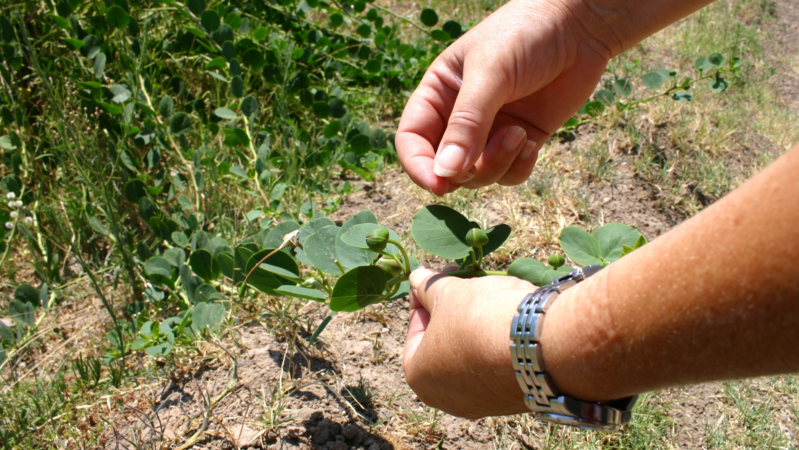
Operator: What's the additional depth of the surface at (x=477, y=39) compared with the surface at (x=683, y=308)? Give it in cm.
Robot: 18.3
Operator: What's the additional depth of the wristwatch located at (x=536, y=366) compared with the surface at (x=675, y=347)? Give it in cm.
Robot: 4.1
Operator: How far from the camera would you say the surface at (x=668, y=341) is? Give it in cm.
Robot: 24.5
